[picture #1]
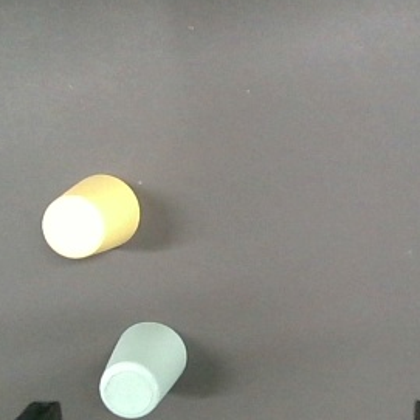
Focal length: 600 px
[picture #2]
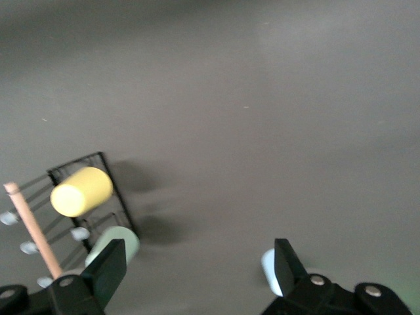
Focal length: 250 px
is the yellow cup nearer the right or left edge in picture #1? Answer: left
